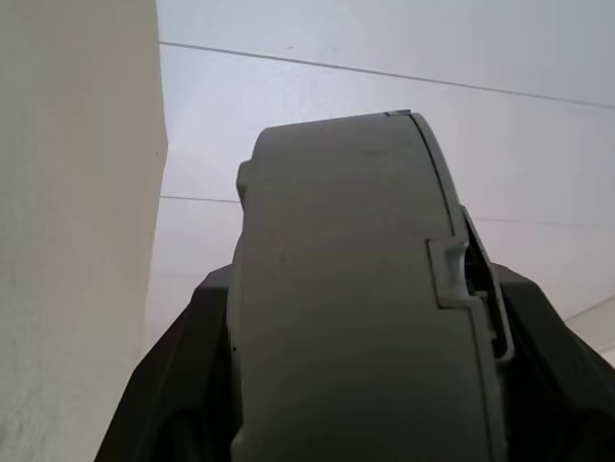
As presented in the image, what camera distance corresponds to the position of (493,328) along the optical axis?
69 millimetres

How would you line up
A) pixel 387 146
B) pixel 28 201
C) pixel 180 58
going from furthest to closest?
pixel 180 58 > pixel 28 201 > pixel 387 146

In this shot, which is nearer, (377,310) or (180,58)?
(377,310)

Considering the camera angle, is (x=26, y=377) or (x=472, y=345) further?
(x=26, y=377)

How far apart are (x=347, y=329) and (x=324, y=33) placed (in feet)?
2.193

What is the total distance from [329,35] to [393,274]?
0.665 meters

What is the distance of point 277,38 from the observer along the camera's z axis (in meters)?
0.662

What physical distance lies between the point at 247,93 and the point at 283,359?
2.412 feet

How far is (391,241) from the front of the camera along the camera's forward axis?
0.069 metres

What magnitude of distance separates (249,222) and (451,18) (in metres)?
0.684

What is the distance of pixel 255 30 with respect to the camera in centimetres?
64.7

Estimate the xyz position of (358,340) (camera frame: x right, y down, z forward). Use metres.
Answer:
(0.007, 0.015, 0.062)

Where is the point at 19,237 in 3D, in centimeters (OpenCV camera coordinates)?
(-13.6, 0.3, 20.9)

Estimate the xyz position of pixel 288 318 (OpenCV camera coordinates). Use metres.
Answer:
(-0.003, 0.013, 0.064)

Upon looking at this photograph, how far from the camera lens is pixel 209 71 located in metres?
0.705

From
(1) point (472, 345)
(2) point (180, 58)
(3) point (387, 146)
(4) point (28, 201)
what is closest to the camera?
(1) point (472, 345)

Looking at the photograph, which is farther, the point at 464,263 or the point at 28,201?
the point at 28,201

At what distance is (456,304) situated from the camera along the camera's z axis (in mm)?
63

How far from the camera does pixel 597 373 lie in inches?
2.49

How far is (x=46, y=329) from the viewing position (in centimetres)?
24.3

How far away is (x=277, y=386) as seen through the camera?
61mm

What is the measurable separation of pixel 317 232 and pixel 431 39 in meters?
0.690

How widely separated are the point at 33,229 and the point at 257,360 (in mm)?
210
